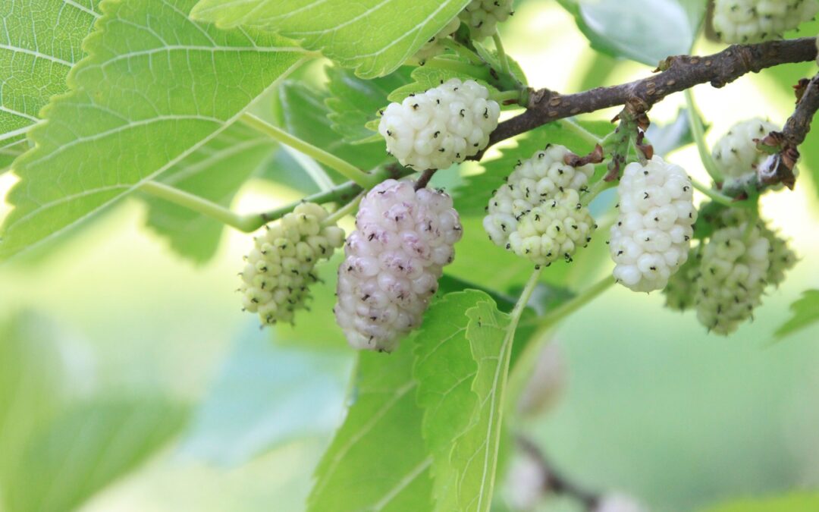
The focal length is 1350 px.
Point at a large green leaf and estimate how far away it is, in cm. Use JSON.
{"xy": [452, 393], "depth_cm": 18.5}
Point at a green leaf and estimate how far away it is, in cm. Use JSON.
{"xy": [487, 417], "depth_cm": 17.7}
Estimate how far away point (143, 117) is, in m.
0.168
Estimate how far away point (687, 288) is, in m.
0.204
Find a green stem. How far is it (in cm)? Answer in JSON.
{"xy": [507, 359], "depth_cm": 18.1}
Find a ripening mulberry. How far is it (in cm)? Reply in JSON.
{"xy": [393, 263], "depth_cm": 17.8}
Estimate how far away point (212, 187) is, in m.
0.242
